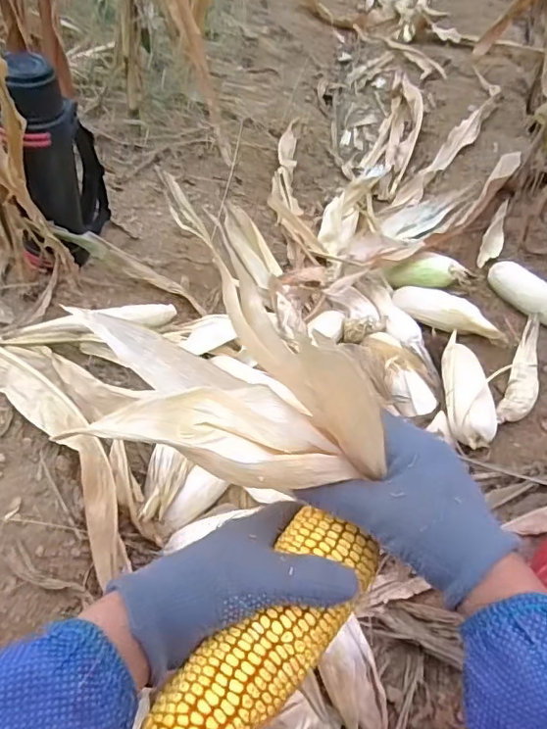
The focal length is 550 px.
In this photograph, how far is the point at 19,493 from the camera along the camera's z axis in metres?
0.708

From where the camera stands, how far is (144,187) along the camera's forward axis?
1.156 m

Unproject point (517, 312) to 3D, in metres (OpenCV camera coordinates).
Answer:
(0.452, -0.097, 1.019)

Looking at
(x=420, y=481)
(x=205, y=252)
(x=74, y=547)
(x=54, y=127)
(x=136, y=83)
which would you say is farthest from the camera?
(x=136, y=83)

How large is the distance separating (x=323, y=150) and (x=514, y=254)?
2.104ft

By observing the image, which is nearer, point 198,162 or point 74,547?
point 74,547

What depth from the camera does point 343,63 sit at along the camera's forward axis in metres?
1.972

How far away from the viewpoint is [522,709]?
0.240 meters

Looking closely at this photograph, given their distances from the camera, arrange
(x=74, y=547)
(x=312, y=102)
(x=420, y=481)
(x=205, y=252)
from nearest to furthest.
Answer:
(x=420, y=481), (x=74, y=547), (x=205, y=252), (x=312, y=102)

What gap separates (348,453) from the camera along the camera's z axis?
309 millimetres

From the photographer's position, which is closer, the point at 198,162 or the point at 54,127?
the point at 54,127

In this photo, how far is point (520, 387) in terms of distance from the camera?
0.859 metres

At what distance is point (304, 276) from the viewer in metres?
1.127

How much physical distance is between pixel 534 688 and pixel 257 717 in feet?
0.430

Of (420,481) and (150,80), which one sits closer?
(420,481)

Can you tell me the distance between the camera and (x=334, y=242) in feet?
3.850

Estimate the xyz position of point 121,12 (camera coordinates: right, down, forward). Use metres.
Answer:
(-0.296, -0.684, 1.065)

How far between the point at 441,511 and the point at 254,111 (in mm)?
1389

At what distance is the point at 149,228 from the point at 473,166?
84.3 centimetres

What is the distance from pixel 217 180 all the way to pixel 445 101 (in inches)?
35.54

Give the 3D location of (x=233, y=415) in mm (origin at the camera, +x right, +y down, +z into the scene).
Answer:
(-20, 26, 276)

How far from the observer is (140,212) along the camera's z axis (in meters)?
1.114

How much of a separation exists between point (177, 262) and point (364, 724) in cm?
80.8
